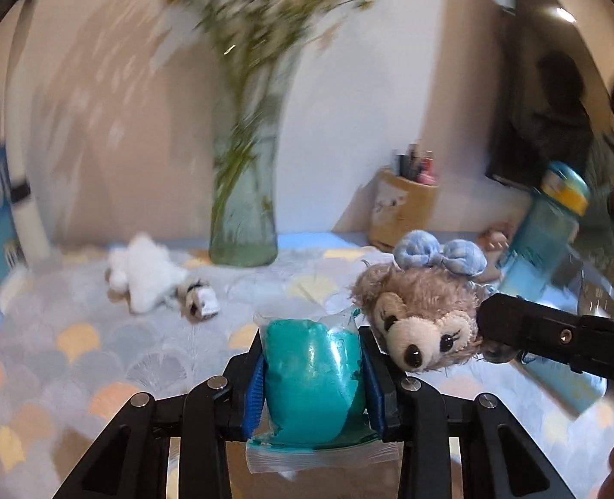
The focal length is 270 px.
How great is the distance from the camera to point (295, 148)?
351 mm

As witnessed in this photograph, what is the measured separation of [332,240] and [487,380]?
0.298 meters

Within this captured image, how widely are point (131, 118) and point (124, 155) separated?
2.04 inches

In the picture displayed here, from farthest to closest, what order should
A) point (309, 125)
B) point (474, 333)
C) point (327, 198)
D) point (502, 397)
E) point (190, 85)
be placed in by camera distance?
1. point (327, 198)
2. point (309, 125)
3. point (190, 85)
4. point (502, 397)
5. point (474, 333)

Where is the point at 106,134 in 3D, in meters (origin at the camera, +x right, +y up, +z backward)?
(-0.267, 0.158, -0.254)

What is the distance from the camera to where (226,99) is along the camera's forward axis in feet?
0.761

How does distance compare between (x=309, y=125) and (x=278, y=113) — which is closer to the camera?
(x=278, y=113)

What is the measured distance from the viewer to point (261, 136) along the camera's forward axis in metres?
0.278

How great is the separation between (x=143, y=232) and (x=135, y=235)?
14 millimetres

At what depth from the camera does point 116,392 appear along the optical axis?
5.83 inches

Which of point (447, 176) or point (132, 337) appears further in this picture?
point (447, 176)

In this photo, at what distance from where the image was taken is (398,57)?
0.305 metres

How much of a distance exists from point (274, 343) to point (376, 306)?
0.041 meters

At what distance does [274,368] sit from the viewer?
84 millimetres

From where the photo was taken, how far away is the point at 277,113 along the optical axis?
10.71 inches

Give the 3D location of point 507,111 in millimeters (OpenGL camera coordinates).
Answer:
(317, 228, -290)

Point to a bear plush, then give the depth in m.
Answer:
(423, 318), 0.084 m

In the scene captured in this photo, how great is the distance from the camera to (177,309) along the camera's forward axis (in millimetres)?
240
